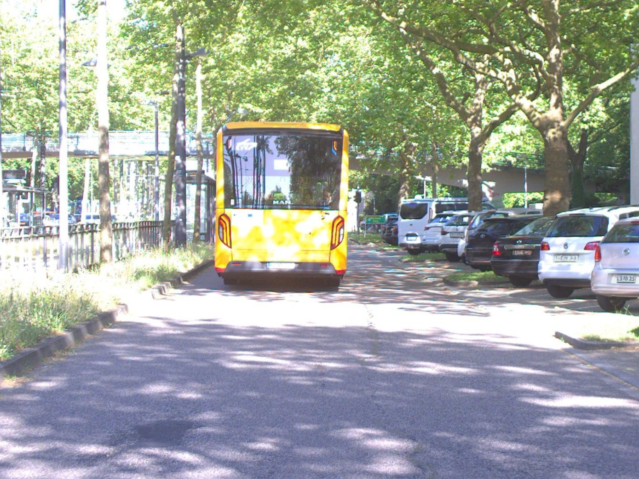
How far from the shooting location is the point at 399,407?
12.3 metres

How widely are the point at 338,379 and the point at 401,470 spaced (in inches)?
199

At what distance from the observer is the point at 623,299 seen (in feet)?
78.1

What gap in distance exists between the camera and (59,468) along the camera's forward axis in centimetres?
923

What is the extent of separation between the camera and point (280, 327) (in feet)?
66.2

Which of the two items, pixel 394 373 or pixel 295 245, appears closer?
pixel 394 373

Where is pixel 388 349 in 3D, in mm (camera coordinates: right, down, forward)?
(769, 1208, 17443)

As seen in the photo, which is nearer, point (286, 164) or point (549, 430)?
point (549, 430)

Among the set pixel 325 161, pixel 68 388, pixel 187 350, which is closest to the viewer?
pixel 68 388

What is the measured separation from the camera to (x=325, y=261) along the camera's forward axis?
29517 millimetres

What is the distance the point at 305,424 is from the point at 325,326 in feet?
31.3

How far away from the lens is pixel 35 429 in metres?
10.7

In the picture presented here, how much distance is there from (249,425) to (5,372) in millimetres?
2931

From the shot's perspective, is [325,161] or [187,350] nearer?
[187,350]

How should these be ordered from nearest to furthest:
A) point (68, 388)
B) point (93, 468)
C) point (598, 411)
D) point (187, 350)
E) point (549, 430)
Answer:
point (93, 468), point (549, 430), point (598, 411), point (68, 388), point (187, 350)

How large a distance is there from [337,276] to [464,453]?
73.4 ft

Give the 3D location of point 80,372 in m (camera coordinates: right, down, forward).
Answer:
(-2.18, 1.20, 14.35)

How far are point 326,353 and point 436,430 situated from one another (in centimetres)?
566

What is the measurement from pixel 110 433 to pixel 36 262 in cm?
1273

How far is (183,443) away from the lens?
10.2m

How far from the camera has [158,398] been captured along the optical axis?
12.6 meters

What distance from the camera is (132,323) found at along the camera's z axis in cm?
2047

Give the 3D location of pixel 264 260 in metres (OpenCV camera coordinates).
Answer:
(-1.03, 0.40, 29.42)
